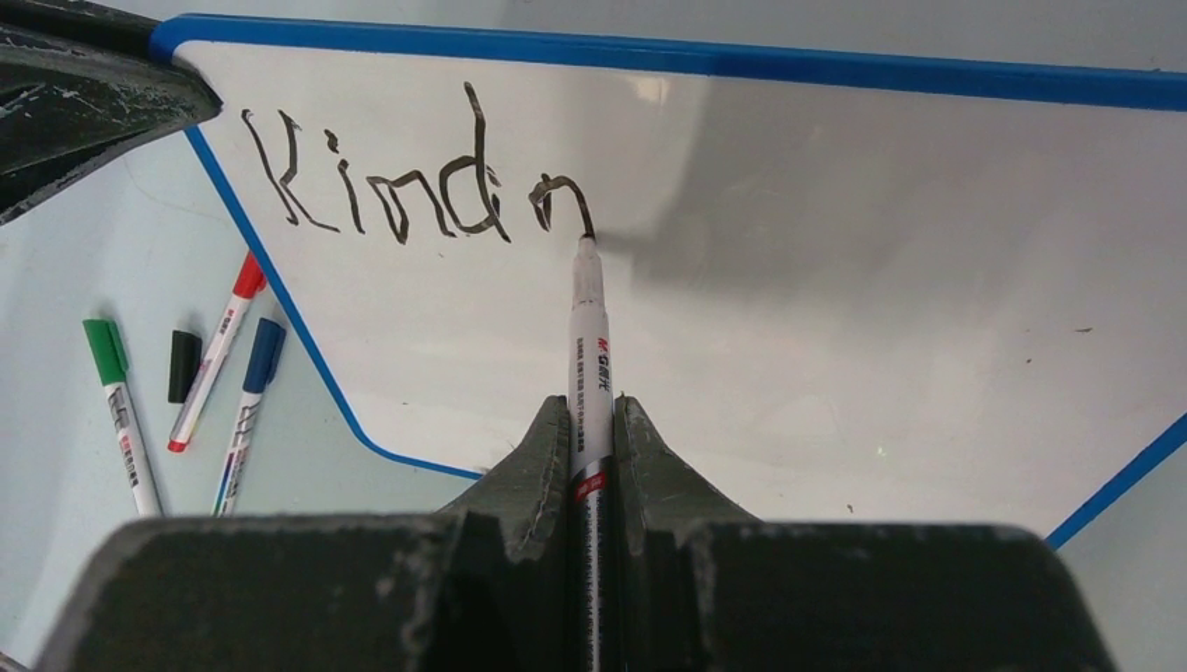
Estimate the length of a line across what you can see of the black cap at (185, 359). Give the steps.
Physical size ≈ 4.1 cm
Endpoints: (182, 402), (187, 332)
Size in pixels = √((187 - 182)² + (402 - 332)²) = 70 px
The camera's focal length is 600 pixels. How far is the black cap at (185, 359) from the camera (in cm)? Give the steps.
Distance from the camera = focal length · physical size / size in pixels = 600 · 4.1 / 70 = 35.1 cm
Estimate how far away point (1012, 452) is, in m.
0.20
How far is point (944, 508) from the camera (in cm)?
22.6
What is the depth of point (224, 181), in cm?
19.4
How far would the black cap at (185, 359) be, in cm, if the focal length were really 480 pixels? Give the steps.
Distance from the camera = focal length · physical size / size in pixels = 480 · 4.1 / 70 = 28.1 cm
